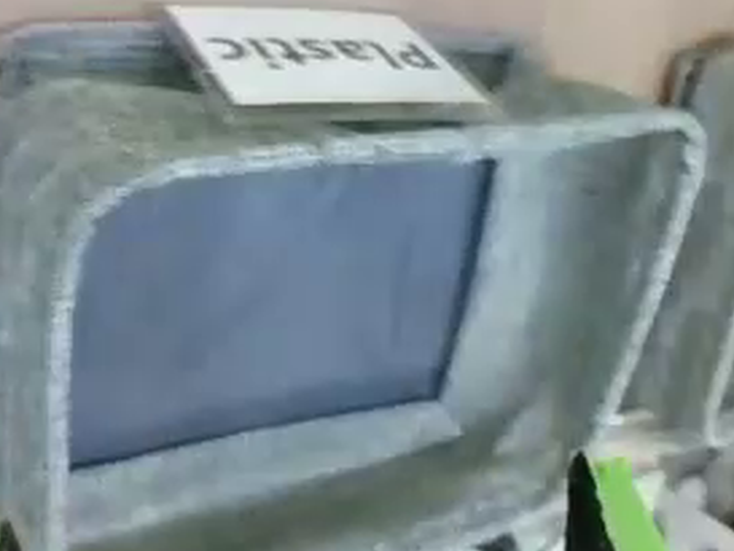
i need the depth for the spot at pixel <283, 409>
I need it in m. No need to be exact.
0.47 m

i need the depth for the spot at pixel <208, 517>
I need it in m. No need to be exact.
0.45 m

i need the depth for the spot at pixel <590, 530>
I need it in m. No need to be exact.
0.13 m

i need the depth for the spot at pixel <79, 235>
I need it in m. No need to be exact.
0.25 m

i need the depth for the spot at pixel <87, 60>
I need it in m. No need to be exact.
0.35 m

